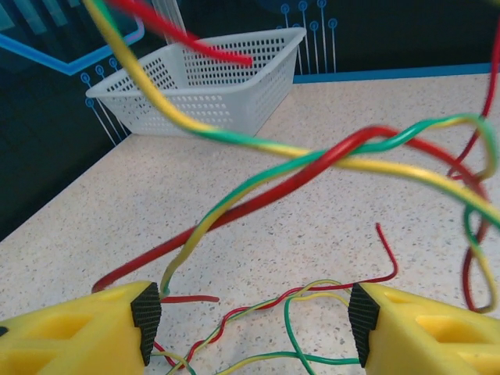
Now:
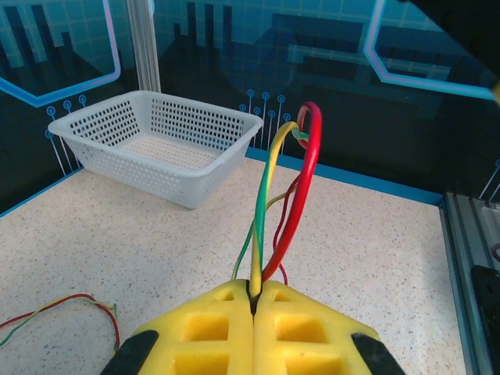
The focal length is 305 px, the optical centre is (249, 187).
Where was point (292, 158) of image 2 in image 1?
[348, 72]
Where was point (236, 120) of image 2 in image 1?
[275, 41]
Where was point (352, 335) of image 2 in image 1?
on the gripper
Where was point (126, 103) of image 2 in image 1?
[158, 60]
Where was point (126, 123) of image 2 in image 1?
[163, 81]
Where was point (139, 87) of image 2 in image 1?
[167, 43]
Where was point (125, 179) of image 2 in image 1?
[171, 129]
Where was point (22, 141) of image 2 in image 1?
[65, 112]
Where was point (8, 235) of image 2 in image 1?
[72, 202]
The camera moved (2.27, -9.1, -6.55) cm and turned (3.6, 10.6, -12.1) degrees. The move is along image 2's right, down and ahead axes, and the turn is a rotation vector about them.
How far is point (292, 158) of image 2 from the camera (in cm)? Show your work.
Same point in image 1: (348, 72)
Lens distortion: small
Without the rotation = (348, 72) rotated by (-3.6, -10.6, 12.1) degrees = (306, 114)
Parallax in y = 114 − 158 = -44 px
Pixels from centre = 114 − 187 = -73 px
Depth = (focal length × move down − pixels from centre × move ahead) ÷ parallax = (305 × (-9.1) − (-73) × (-6.55)) ÷ (-44) = (-2775.5 − 478.15) ÷ (-44) = -3253.65 ÷ (-44) = 73.9 cm
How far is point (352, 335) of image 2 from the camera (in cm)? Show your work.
Same point in image 1: it moves with the camera, so can't triangulate
Depth ≈ 6.2 cm
